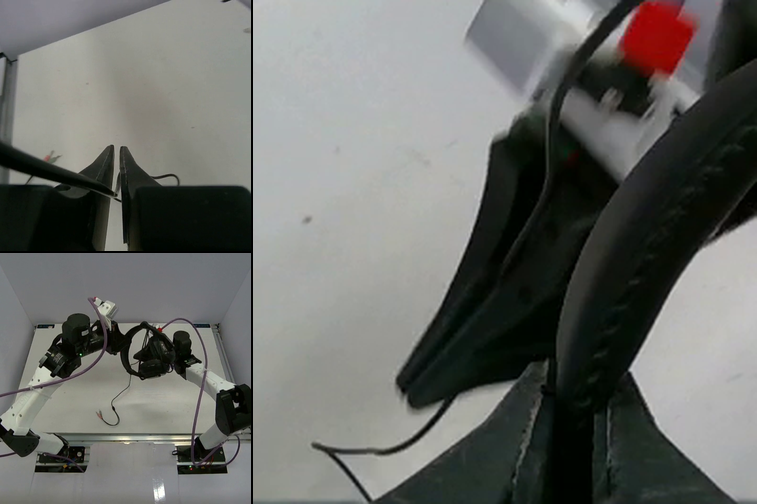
The distance of the padded headband at <663, 209> from pixel <418, 461> is about 47.4 cm.
In this image, the depth of the padded headband at <663, 209> is roughly 11.1 cm.
The scene depth at pixel <405, 351> is 59.2 cm.
From where the picture was taken, pixel <604, 133> is about 26.0 cm away.
